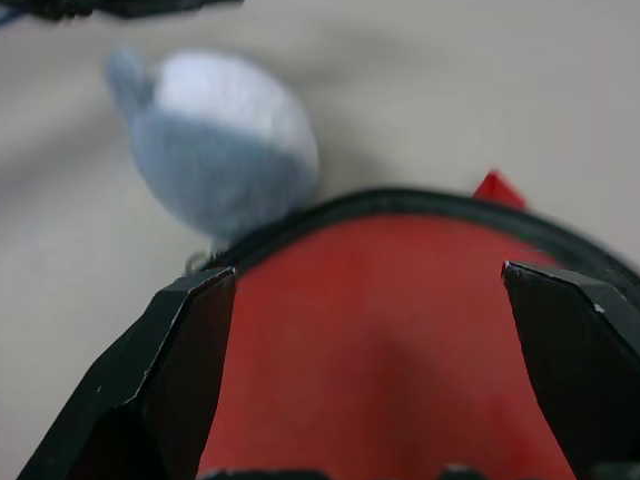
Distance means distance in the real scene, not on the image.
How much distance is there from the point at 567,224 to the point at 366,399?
11.7 centimetres

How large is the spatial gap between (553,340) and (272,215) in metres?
0.124

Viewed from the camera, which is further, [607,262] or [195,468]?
[607,262]

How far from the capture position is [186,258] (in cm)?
21.0

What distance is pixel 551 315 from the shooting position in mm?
82

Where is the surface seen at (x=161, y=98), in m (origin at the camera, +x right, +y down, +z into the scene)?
(-0.058, -0.052, 0.159)

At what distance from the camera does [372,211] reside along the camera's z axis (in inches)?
7.32

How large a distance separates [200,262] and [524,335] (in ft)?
0.495

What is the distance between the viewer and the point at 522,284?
9.5 centimetres

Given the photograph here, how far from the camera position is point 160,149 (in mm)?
162

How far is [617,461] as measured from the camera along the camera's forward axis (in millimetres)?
66

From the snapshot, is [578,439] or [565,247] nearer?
[578,439]

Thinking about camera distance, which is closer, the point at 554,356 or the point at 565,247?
the point at 554,356

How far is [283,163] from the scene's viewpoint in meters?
0.170

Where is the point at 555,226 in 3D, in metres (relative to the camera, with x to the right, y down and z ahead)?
(0.088, -0.005, 0.163)

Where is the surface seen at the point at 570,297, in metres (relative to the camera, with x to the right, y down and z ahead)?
(0.043, 0.010, 0.076)

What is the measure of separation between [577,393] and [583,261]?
9.7cm

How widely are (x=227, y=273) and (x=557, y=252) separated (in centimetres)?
12.3

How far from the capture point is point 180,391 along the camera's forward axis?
68 mm

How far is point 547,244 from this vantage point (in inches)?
6.35

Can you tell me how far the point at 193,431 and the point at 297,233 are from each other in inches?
4.62
